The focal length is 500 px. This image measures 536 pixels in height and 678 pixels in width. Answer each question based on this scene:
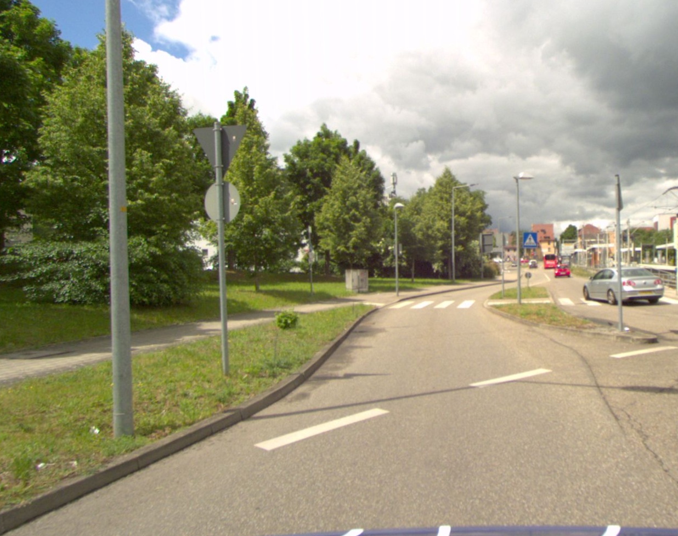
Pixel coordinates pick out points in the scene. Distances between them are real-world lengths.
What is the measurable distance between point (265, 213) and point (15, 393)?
1552cm

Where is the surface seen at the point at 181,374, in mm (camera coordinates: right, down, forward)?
(-2263, 1642, 8328)

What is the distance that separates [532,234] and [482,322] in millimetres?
5064

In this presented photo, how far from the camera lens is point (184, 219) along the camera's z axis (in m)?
16.6

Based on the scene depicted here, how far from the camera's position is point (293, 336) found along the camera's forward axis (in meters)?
12.1

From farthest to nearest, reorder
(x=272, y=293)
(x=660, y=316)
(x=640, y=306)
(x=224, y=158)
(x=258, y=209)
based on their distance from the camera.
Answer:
(x=272, y=293) > (x=258, y=209) > (x=640, y=306) > (x=660, y=316) > (x=224, y=158)

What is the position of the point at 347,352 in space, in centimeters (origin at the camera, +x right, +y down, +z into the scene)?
(31, 185, 1110)

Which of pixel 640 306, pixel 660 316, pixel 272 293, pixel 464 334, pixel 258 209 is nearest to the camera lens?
pixel 464 334

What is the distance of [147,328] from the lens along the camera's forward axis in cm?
1491

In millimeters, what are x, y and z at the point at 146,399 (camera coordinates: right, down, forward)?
(-2291, 1654, 6940)

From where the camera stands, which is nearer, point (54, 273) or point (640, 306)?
point (54, 273)

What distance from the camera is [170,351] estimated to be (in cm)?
1112

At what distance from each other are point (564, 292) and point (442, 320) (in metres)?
13.0

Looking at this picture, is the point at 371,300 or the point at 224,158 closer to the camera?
the point at 224,158

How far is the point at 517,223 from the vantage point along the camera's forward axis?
17527mm

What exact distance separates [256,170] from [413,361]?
1494 centimetres

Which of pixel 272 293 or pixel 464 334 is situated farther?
pixel 272 293

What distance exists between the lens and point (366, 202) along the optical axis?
102ft

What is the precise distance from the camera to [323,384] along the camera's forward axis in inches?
316

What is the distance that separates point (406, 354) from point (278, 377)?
10.8ft

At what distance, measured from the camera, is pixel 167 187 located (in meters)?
16.7

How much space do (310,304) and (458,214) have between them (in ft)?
78.3

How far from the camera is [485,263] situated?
163 feet
